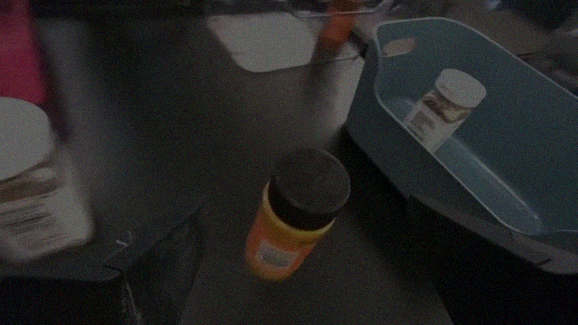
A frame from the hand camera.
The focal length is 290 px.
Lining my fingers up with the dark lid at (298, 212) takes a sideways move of 0.2in left.
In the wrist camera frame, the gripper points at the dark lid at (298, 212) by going down.
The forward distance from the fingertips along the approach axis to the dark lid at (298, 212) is 1.4in.
